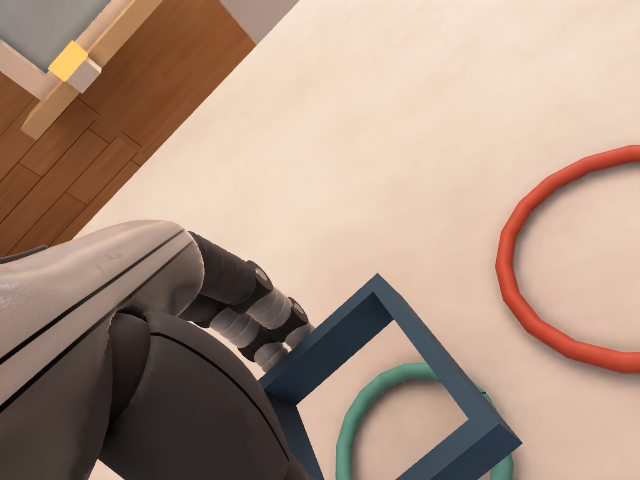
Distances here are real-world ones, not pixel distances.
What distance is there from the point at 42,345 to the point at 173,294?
4.4 cm

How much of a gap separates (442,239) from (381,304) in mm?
111

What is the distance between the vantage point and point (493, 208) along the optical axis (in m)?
0.263

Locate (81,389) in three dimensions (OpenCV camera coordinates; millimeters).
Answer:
(-35, 22, 64)

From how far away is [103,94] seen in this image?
1.887 m

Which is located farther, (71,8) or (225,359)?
(71,8)

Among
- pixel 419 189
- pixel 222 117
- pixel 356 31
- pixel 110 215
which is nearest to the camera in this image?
pixel 419 189

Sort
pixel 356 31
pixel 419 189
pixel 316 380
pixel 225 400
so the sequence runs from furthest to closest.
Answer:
1. pixel 356 31
2. pixel 419 189
3. pixel 316 380
4. pixel 225 400

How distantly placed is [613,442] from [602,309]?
57mm

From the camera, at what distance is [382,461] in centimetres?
22.2

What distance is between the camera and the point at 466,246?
261 millimetres

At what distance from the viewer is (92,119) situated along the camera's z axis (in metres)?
1.922

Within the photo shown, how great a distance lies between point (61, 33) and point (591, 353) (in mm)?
2014

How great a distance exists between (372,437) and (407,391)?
31mm

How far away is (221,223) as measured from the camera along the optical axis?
1.531 ft

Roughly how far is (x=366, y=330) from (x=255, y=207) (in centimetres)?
27.8

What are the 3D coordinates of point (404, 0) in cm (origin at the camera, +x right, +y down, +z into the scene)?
(9.4, -26.7, 48.3)

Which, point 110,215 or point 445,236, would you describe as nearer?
point 445,236

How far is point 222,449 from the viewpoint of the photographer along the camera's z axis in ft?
0.265

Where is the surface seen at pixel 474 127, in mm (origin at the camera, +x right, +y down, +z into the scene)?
(111, -80, 310)

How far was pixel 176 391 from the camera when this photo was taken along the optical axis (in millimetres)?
78

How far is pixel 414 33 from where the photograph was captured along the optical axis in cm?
43.2

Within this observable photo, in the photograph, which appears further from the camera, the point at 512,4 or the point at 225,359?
the point at 512,4
